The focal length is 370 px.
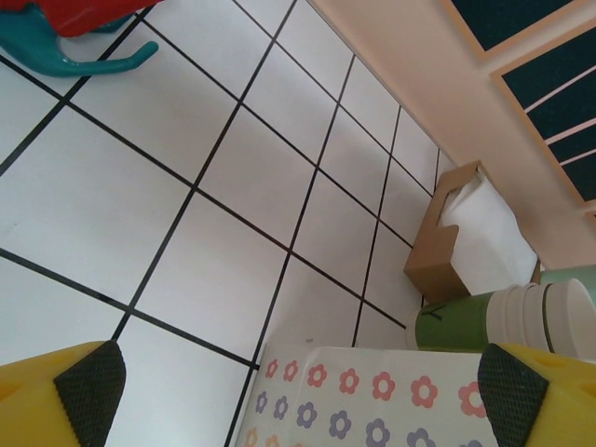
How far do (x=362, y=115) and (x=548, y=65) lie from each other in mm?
247

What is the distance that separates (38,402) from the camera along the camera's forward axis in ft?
0.217

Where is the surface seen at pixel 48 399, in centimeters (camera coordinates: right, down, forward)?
(-4.7, 3.3, 6.9)

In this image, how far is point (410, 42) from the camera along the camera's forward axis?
483mm

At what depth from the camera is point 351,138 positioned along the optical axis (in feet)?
1.400

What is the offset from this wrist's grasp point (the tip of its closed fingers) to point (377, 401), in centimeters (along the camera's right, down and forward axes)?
(4.1, 5.7, 9.6)

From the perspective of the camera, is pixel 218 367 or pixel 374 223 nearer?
pixel 218 367

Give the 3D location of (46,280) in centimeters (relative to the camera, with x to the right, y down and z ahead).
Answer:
(-14.1, 3.1, 20.6)

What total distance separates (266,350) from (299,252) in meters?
0.091

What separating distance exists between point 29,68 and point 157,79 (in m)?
0.083

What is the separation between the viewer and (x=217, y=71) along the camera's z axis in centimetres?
32.3

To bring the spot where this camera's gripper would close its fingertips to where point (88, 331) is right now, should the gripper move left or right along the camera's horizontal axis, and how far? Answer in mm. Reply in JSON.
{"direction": "left", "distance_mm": 123}

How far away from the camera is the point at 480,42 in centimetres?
46.0

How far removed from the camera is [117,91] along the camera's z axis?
10.23 inches

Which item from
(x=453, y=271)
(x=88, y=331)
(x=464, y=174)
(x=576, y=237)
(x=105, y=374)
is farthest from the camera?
(x=576, y=237)

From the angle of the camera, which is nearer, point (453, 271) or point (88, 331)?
point (88, 331)

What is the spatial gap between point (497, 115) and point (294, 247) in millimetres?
404

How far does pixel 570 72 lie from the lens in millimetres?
461

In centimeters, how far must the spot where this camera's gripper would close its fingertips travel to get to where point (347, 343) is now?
26.5

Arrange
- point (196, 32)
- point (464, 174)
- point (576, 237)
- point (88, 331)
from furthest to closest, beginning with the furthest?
point (576, 237)
point (464, 174)
point (196, 32)
point (88, 331)

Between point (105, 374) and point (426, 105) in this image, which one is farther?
point (426, 105)

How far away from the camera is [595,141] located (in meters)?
0.529

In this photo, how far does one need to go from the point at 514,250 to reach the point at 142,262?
515 mm

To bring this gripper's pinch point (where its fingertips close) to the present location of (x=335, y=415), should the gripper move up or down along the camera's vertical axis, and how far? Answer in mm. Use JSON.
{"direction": "down", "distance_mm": 72}

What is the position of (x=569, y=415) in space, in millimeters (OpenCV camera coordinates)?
(48, 34, 65)

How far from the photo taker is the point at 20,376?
72 millimetres

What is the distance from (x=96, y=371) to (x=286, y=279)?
9.25 inches
